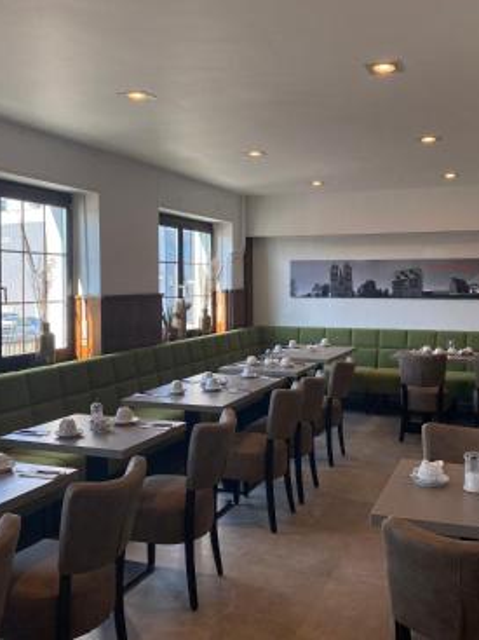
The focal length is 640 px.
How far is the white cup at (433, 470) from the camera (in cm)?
259.0
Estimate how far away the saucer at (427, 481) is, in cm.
255.6
